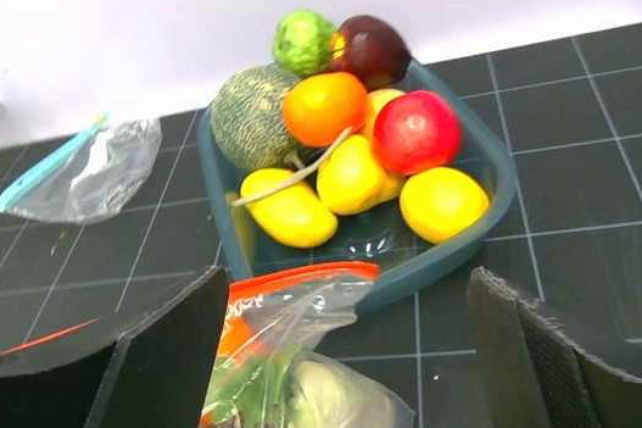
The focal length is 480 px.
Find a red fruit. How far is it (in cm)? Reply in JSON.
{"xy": [418, 135], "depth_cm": 40.8}
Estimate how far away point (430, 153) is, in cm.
41.2
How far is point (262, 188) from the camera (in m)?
0.478
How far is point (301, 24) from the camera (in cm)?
50.7
